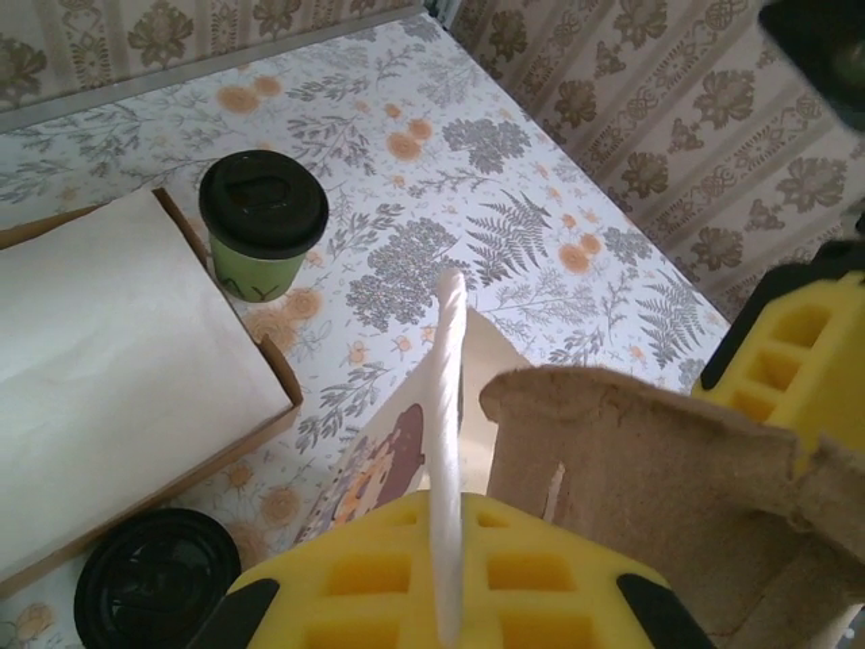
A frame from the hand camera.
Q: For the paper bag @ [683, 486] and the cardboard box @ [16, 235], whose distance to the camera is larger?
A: the cardboard box
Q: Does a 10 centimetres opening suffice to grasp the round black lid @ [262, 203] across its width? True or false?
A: true
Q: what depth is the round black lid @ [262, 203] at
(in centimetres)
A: 36.2 centimetres
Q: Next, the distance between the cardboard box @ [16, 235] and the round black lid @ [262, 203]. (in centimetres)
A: 17.2 centimetres
